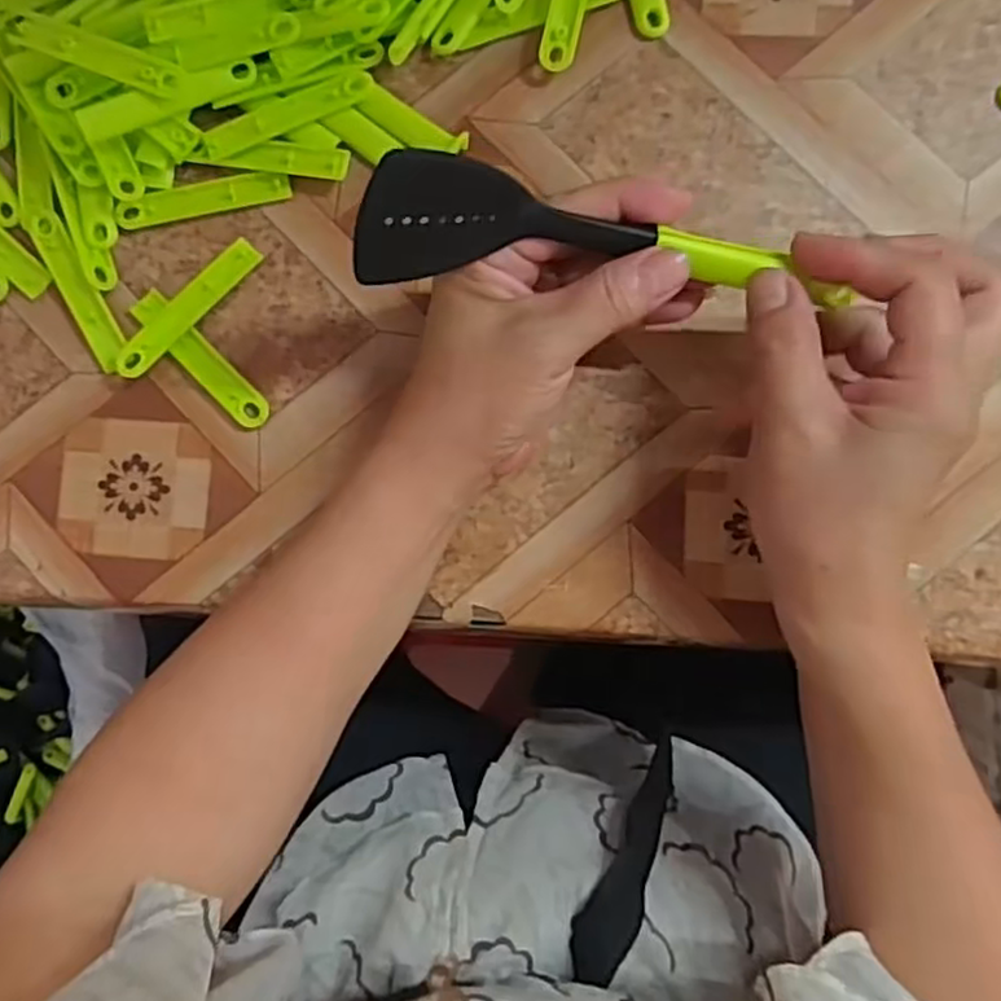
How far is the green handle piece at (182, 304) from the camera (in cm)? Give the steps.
Endpoints: (117, 373), (251, 245)
Real span ≈ 7.9 cm
Apparent span = √((251 − 117)² + (373 − 245)²) = 185 px
Focal length ≈ 860 px
Distance = focal length × real span / apparent span = 860 × 7.9 / 185 = 36.7 cm
